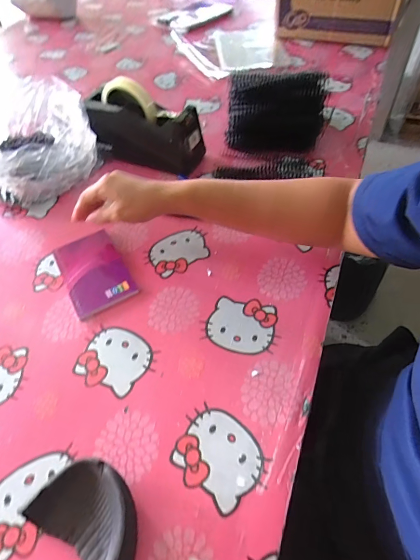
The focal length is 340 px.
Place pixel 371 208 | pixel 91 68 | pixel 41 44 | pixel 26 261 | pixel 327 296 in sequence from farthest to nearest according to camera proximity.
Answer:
1. pixel 41 44
2. pixel 91 68
3. pixel 26 261
4. pixel 327 296
5. pixel 371 208

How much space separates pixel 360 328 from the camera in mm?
1317

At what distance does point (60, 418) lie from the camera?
35.7 cm

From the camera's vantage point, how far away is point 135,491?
313 millimetres

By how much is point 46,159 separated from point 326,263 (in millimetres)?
443

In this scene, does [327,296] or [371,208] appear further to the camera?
[327,296]

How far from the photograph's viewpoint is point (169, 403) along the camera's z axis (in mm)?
361

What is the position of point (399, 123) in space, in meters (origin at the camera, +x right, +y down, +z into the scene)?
(1.241, -1.024, 2.259)

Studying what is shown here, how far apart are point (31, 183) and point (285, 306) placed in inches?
16.34

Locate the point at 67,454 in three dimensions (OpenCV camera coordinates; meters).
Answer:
(-0.139, 0.170, 0.335)

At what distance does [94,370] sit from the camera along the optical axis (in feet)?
1.266

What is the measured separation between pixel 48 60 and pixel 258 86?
0.714m

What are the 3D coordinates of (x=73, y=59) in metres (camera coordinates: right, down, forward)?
(-0.397, -0.640, 1.002)

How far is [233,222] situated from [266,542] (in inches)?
12.39

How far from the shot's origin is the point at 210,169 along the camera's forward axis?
611 mm

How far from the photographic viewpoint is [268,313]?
1.376ft

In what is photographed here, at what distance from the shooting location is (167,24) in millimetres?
1029

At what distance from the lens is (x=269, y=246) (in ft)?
1.572

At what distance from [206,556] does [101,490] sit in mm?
103

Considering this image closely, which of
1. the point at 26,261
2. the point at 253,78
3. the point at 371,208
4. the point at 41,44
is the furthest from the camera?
the point at 41,44

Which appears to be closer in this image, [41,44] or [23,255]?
[23,255]

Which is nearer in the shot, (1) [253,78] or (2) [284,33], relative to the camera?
(1) [253,78]

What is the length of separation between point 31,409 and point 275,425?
0.255 m
